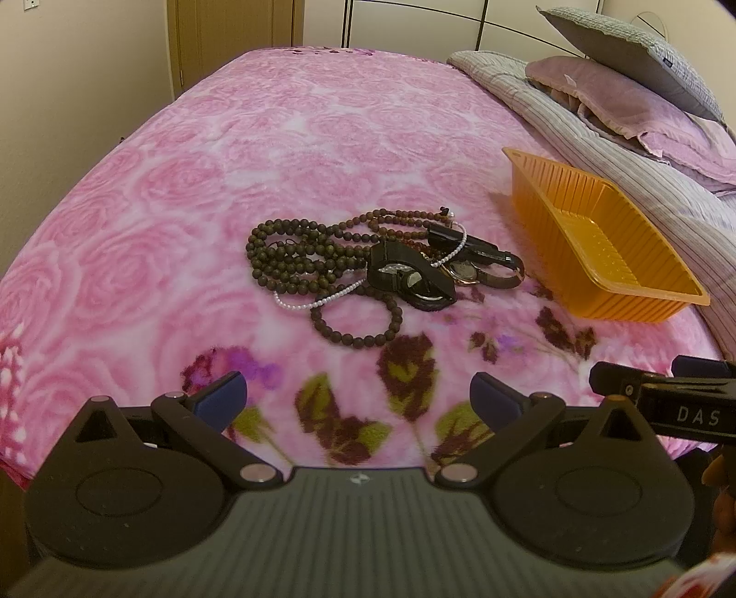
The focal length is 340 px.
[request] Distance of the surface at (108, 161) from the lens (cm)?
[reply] 37.5 cm
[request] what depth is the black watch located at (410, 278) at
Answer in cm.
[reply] 26.5 cm
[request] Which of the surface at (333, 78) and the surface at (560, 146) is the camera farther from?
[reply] The surface at (333, 78)
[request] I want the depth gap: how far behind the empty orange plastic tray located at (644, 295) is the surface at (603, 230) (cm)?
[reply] 18.8 cm
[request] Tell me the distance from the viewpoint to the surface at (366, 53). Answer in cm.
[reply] 108.8 cm
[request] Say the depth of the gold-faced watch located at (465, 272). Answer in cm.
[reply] 30.0 cm
